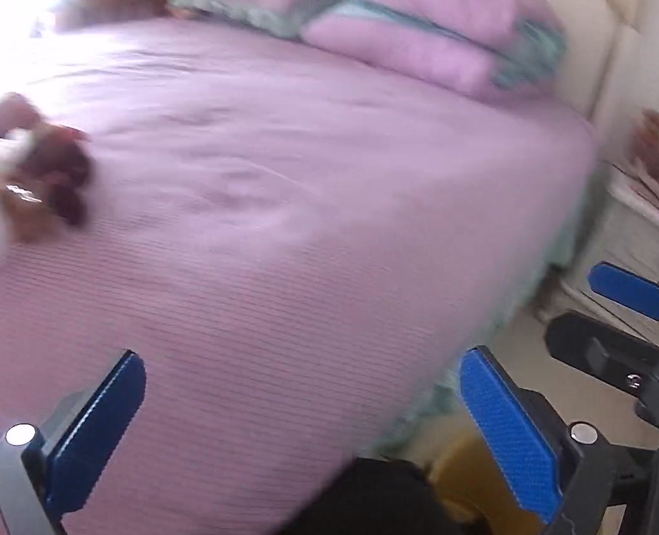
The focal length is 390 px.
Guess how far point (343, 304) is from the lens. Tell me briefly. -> Somewhere near 254 mm.
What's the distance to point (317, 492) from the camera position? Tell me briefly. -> 199 mm from the camera.
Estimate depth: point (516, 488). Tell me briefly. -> Approximately 74 mm.
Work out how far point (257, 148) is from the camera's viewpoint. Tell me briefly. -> Estimated at 389 mm.
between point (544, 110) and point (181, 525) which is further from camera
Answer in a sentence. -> The farther one is point (544, 110).
